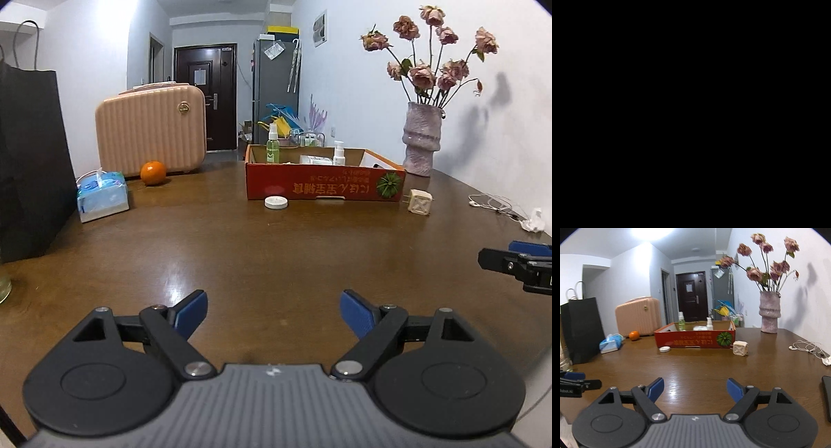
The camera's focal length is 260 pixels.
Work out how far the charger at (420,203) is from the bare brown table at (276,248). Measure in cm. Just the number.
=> 31
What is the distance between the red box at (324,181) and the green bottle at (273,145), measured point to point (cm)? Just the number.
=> 21
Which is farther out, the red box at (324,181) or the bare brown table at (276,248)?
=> red box
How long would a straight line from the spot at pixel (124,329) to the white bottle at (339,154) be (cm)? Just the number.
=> 58
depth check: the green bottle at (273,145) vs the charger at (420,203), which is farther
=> green bottle
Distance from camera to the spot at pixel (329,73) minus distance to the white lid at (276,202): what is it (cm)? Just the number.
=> 148
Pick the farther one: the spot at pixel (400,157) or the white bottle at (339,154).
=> spot at pixel (400,157)
